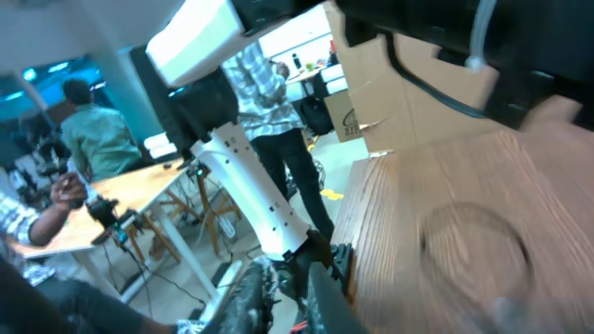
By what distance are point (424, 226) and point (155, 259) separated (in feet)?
7.782

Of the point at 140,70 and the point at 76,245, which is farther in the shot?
the point at 76,245

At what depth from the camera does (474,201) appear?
1.993 feet

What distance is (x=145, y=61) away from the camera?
343mm

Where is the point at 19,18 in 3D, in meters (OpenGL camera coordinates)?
(-2.759, 1.480, -3.009)

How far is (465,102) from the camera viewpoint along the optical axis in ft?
2.647

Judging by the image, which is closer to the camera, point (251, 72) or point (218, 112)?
point (218, 112)

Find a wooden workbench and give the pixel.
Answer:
(122, 209)

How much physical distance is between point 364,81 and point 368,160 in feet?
0.789

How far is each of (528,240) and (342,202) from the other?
1.298ft

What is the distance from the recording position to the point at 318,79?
3450 millimetres

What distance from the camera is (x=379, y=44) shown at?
80.7cm

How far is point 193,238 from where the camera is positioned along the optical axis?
2440 millimetres

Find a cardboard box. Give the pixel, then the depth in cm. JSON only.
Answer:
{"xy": [366, 102], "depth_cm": 89.0}

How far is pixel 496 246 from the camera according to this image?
19.69 inches

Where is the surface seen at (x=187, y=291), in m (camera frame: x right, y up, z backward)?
(-0.682, -0.809, -1.917)

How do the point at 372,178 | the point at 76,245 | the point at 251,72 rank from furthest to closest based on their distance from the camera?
the point at 251,72
the point at 76,245
the point at 372,178

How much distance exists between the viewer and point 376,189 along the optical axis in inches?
30.86

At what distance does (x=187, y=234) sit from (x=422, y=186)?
2.247 m
